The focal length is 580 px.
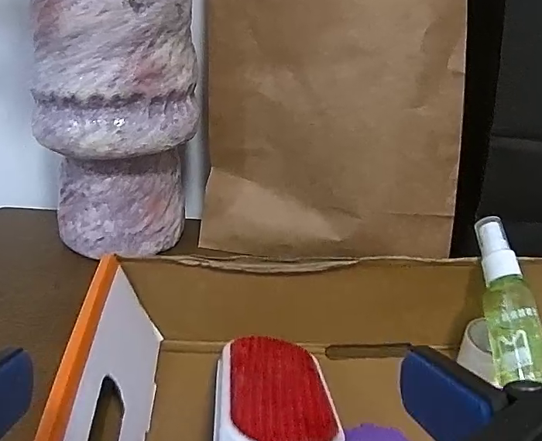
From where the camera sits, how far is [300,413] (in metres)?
0.245

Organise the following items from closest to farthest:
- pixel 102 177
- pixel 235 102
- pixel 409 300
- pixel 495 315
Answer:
1. pixel 495 315
2. pixel 409 300
3. pixel 102 177
4. pixel 235 102

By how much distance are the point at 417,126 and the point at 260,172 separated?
0.132 meters

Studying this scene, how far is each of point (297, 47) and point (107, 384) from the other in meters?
0.288

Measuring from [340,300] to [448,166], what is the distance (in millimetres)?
157

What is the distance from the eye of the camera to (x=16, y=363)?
124mm

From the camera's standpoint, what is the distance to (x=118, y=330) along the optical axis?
29.7 cm

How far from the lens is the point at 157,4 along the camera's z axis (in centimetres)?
37.7

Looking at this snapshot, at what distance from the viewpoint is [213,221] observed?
0.484 metres

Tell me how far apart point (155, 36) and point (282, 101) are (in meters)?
0.113

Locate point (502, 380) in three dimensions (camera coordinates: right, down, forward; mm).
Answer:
(132, 90, 300)

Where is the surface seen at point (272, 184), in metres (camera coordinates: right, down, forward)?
(0.001, -0.029, 0.471)

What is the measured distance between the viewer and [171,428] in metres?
0.296

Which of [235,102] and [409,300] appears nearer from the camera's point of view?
[409,300]

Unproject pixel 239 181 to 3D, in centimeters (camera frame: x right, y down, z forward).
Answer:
(-2.6, -3.2, 48.0)

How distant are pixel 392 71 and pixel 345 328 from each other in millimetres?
193

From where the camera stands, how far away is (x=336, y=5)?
0.414 meters

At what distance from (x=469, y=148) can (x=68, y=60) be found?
315mm

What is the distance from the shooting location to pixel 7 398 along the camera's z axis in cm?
11.7

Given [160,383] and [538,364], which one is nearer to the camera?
[538,364]

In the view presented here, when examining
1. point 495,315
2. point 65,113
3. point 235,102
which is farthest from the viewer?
point 235,102

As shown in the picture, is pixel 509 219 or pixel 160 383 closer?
pixel 160 383

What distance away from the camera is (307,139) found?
448 millimetres
